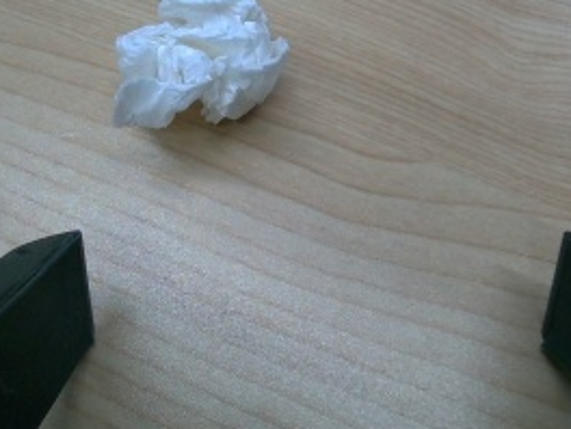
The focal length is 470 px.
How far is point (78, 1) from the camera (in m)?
0.14
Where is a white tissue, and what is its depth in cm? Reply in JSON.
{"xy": [206, 57], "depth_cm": 10.0}
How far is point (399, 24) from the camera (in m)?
0.14
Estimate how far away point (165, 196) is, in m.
0.11
